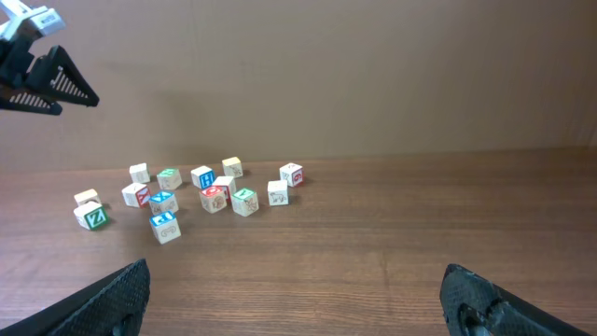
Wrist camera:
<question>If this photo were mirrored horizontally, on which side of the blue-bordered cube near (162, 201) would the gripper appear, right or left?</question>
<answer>left</answer>
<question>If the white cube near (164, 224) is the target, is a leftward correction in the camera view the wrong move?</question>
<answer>no</answer>
